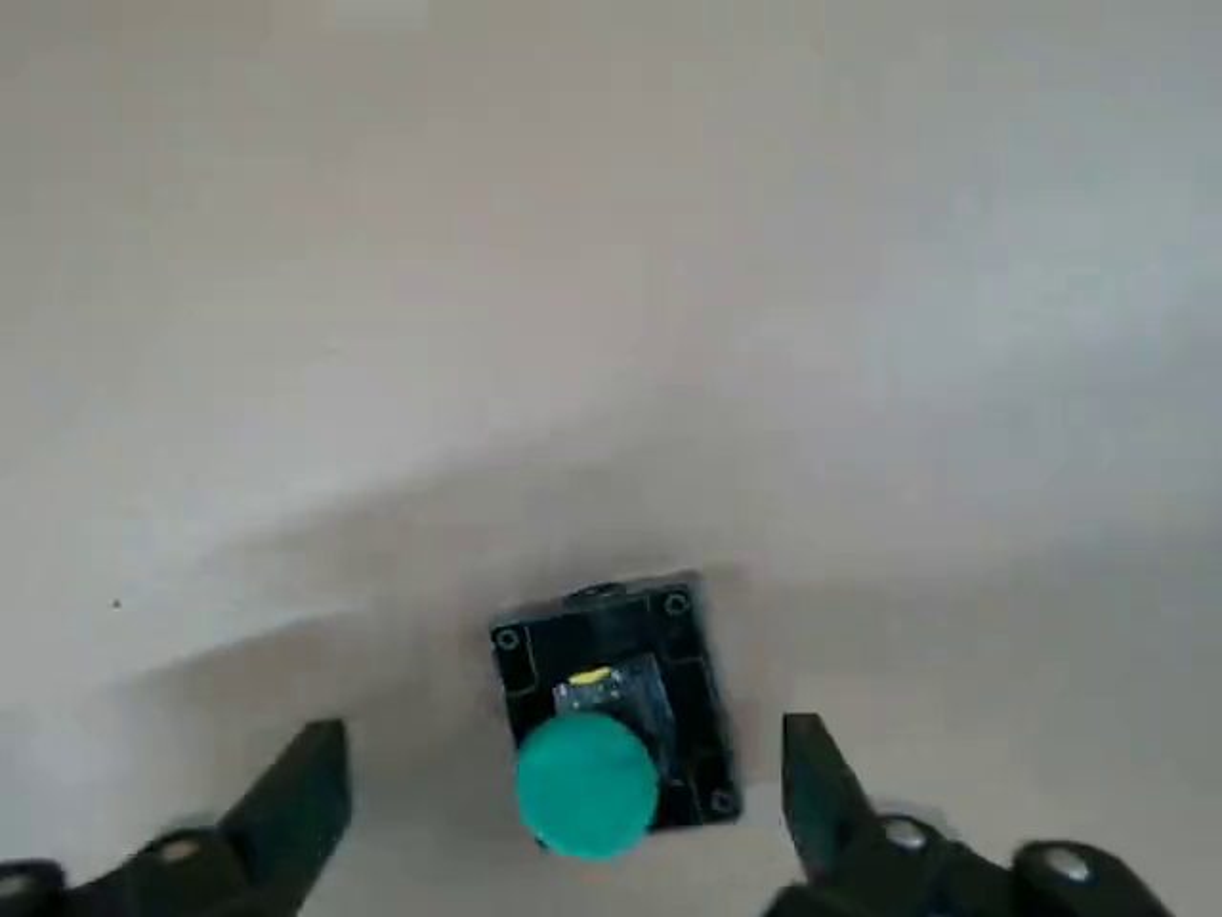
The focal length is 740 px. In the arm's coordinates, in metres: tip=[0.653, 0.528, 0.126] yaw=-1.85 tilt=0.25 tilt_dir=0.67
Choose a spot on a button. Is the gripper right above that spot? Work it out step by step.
Button: at (606, 736)
Going straight down, the gripper lands at: (640, 638)
Gap right in the image ≈ -0.004 m
Gap up in the image ≈ -0.020 m
Image right, in the arm's axes = (cos(yaw), sin(yaw)) = (cos(-1.85), sin(-1.85)) = (-0.276, -0.961)
Image up, in the arm's axes = (-sin(yaw), cos(yaw)) = (0.961, -0.276)
Move = gap right * image right + gap up * image up = -0.004 * (-0.276, -0.961) + (-0.020) * (0.961, -0.276) = (-0.018, 0.009) m
Target = tip + move = (0.653, 0.528) + (-0.018, 0.009) = (0.635, 0.537) m
Distance to move = sqrt((-0.018)^2 + 0.009^2) = 0.02012 m
Lined up (within 0.02 m)? 0.02012 >= 0.02, so no
